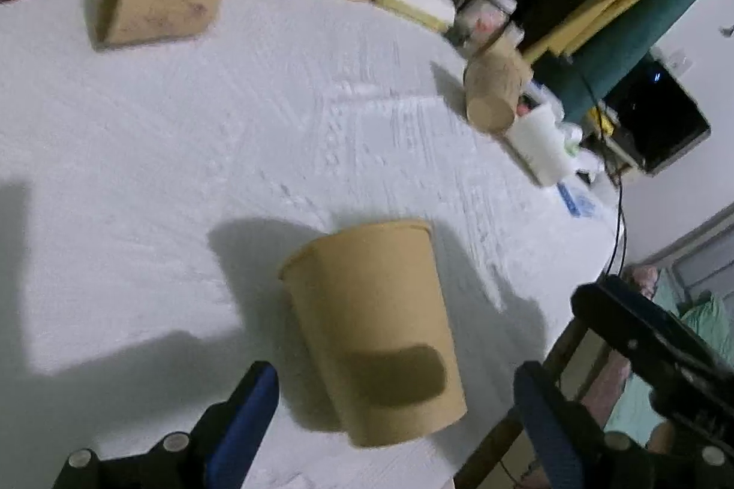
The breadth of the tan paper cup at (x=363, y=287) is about 2.2 in.
